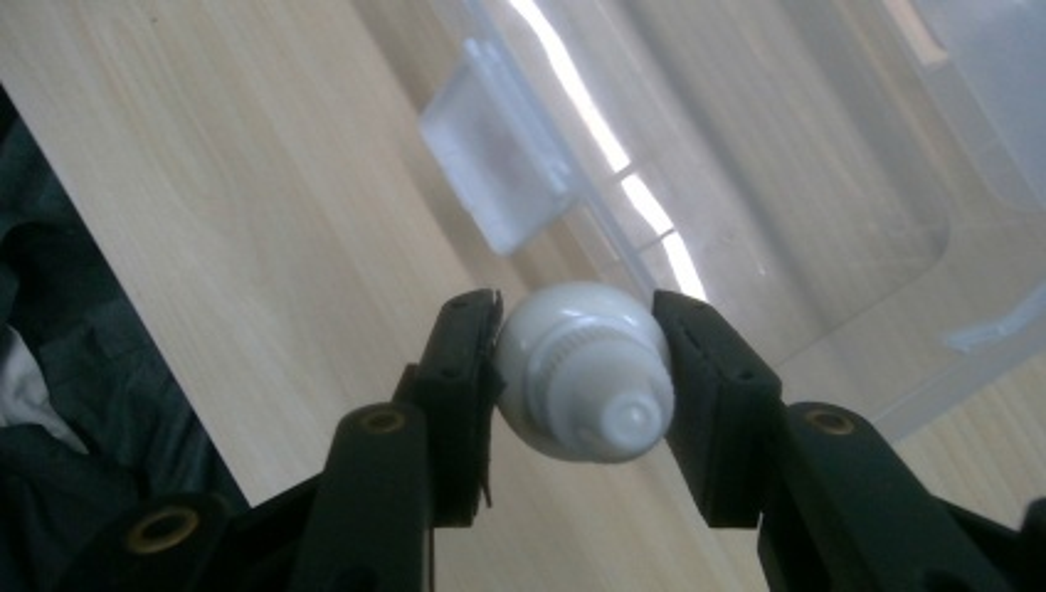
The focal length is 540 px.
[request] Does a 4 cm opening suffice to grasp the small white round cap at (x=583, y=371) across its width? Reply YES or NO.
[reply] YES.
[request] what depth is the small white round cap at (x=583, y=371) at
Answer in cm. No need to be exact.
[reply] 8
